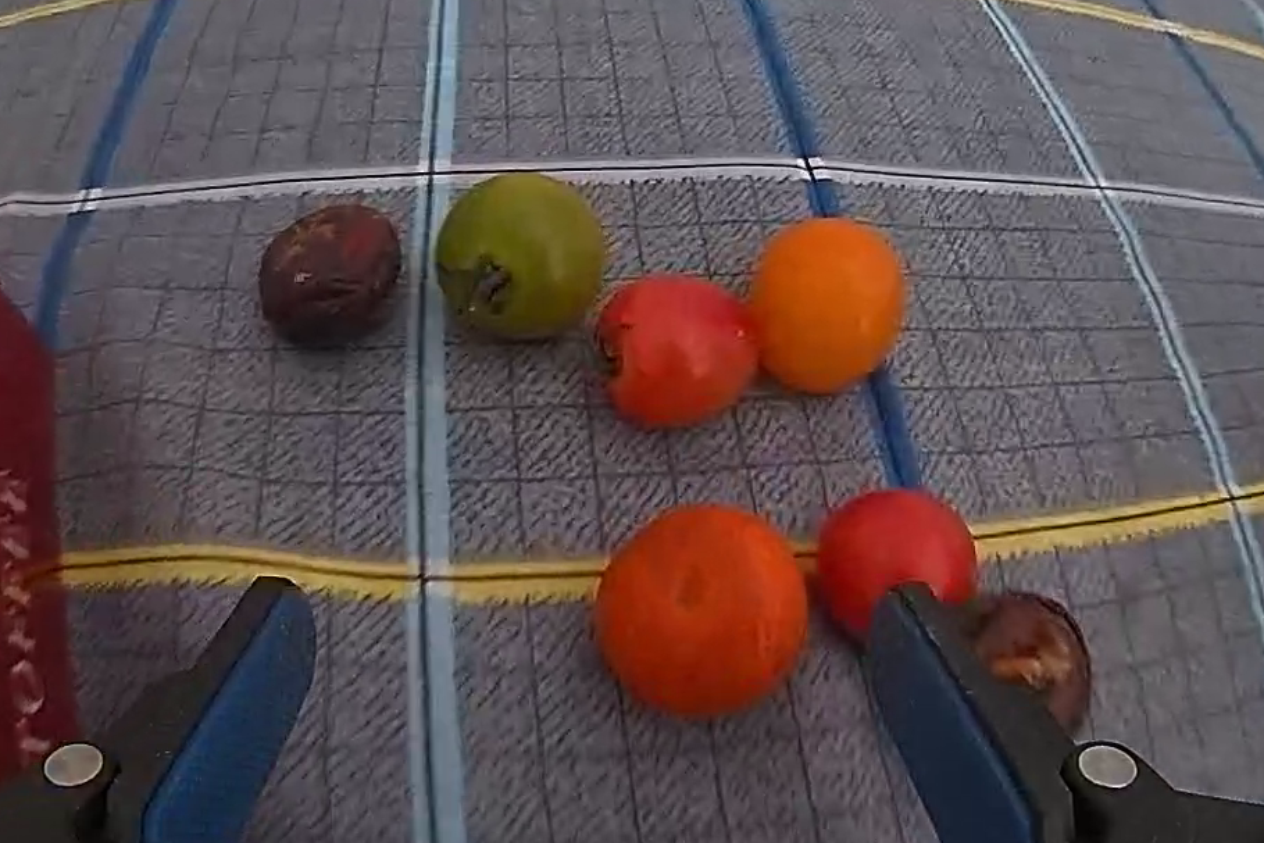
If the robot picked up the green tomato at [521, 254], it would carry it to the dark purple fruit at [328, 272] by moving it to the left in the frame.
The way the red tomato at [896, 560] must go, vertically in the frame, to land at the dark purple fruit at [328, 272] is up.
Compared with the dark purple fruit at [328, 272], the dark wrinkled fruit at [1036, 647] sits to the right in the photo.
